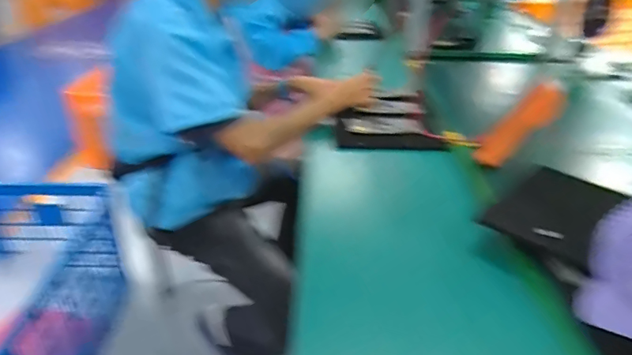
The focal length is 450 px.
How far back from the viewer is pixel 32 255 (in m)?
1.474

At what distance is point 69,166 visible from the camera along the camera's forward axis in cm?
219.1

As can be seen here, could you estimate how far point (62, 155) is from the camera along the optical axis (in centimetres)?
221.8

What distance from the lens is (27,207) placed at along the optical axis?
1.404m

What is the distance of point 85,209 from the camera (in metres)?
1.409

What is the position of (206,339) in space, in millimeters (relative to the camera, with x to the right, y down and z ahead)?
(-317, 471, 1317)

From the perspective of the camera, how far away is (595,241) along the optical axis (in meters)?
0.477

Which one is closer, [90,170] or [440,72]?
[440,72]

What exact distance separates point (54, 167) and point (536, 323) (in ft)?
7.421

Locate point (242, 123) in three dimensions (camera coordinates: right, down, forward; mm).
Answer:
(-148, -110, 921)

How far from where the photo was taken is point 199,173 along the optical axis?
1.054 metres

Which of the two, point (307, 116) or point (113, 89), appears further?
point (113, 89)

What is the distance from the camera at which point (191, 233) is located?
1033mm

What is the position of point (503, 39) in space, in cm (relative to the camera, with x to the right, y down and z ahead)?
(74.7, -54.9, 180.7)

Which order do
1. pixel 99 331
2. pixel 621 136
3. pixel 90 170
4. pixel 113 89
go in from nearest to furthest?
pixel 621 136 < pixel 113 89 < pixel 99 331 < pixel 90 170

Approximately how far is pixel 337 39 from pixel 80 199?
98.0 centimetres

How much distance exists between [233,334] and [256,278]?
0.890ft

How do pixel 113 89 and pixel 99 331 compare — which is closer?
pixel 113 89

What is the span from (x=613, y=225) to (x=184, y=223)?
2.679ft

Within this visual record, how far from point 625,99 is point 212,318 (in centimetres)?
120.8

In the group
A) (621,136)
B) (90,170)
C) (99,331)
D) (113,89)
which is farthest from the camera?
(90,170)

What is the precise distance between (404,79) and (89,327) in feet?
3.815

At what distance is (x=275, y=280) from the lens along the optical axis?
1074 mm
